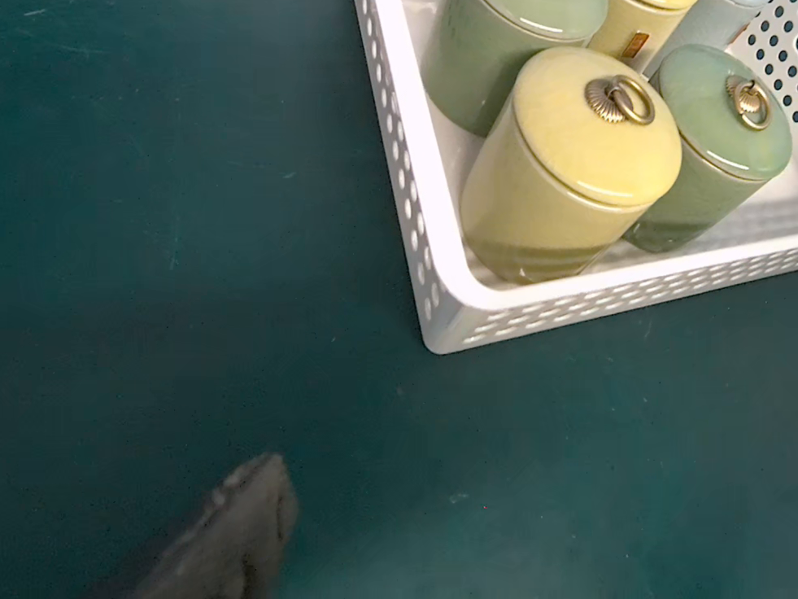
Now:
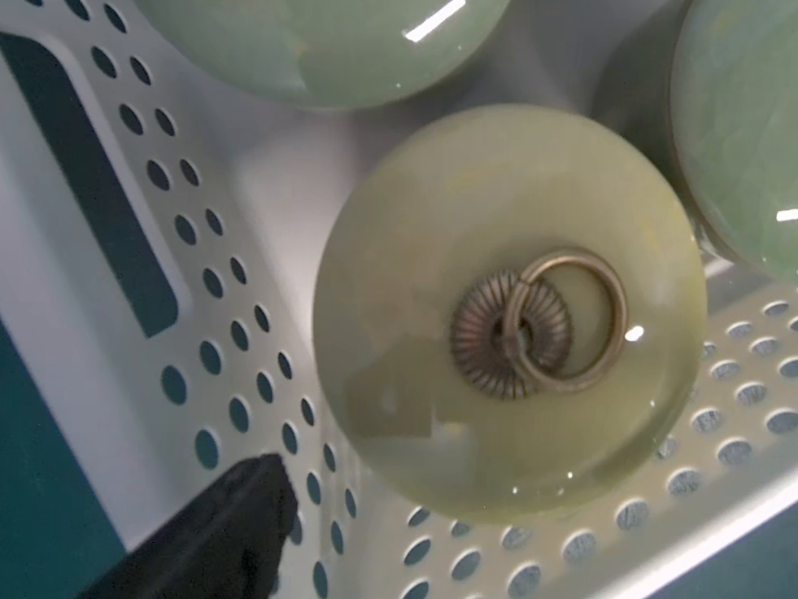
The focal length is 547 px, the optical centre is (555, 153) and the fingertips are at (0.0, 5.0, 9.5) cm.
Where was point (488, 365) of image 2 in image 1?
[603, 105]
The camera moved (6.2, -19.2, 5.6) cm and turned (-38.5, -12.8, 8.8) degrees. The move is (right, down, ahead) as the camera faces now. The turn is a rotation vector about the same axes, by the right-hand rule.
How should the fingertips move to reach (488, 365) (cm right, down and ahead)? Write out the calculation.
In image 1: (603, 105)
Lens distortion: small
With the camera's turn undone = (603, 105) rotated by (38.5, 12.8, -8.8) degrees = (731, -410)
Disparity in y = -410 − 365 = -775 px
Pixels from centre = -410 − 153 = -563 px
Depth = (focal length × move down − pixels from centre × move ahead) ÷ disparity = (547 × (-19.2) − (-563) × 5.6) ÷ (-775) = (-10502.4 − (-3152.8)) ÷ (-775) = -7349.6 ÷ (-775) = 9.5 cm
Right of the camera ≈ -1.2 cm
Down from the camera ≈ 3.4 cm
From the fingertips = (right, down, depth) − fingertips = (-1.2, 3.4, 9.5) − (0.0, 5.0, 9.5) = (-1.2, -1.6, 0.0) cm
If I closed now, would that point be between the fingertips? maybe
